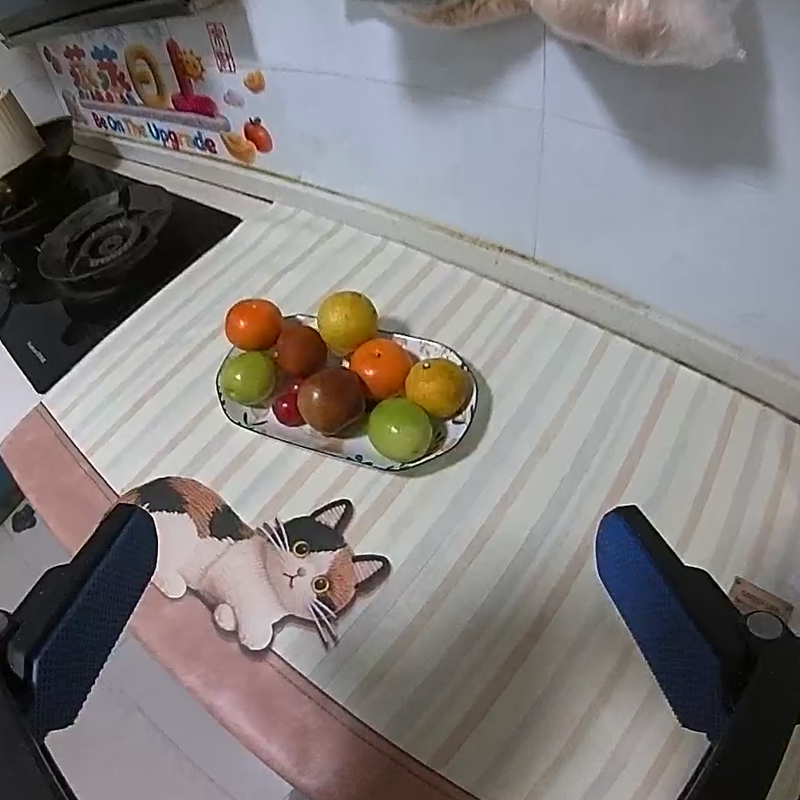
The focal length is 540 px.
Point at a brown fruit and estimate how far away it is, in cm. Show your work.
Position in the image: (332, 398)
Endpoints: (303, 418), (361, 380)
Size in pixels = sqrt((361 - 303)^2 + (418 - 380)^2) = 69 px
Physical size ≈ 6.5 cm
Distance = focal length * physical size / size in pixels = 540 * 6.5 / 69 = 50.9 cm
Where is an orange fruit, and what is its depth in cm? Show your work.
Position in the image: (380, 359)
Endpoints: (363, 381), (405, 350)
Size in pixels = sqrt((405 - 363)^2 + (381 - 350)^2) = 52 px
Physical size ≈ 5.1 cm
Distance = focal length * physical size / size in pixels = 540 * 5.1 / 52 = 53.0 cm
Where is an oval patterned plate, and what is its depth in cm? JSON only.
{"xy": [351, 446], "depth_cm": 51.3}
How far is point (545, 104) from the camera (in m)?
0.449
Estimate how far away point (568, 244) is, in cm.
55.3
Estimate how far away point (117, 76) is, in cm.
86.6
